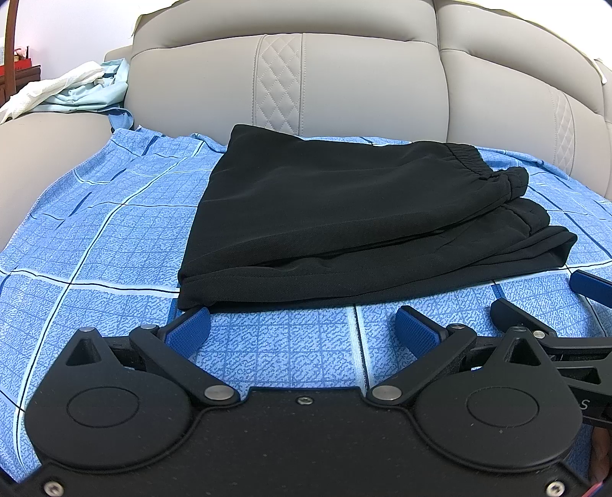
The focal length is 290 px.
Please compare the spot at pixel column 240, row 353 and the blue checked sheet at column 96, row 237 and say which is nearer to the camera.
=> The spot at pixel column 240, row 353.
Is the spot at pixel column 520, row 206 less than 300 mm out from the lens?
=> Yes.
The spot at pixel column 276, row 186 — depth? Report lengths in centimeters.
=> 24.9 cm.
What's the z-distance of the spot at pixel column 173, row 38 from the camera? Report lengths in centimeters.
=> 45.2 cm.
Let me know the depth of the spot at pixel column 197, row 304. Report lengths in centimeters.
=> 14.9 cm.
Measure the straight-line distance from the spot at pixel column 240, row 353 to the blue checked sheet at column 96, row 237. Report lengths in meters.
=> 0.188 m.
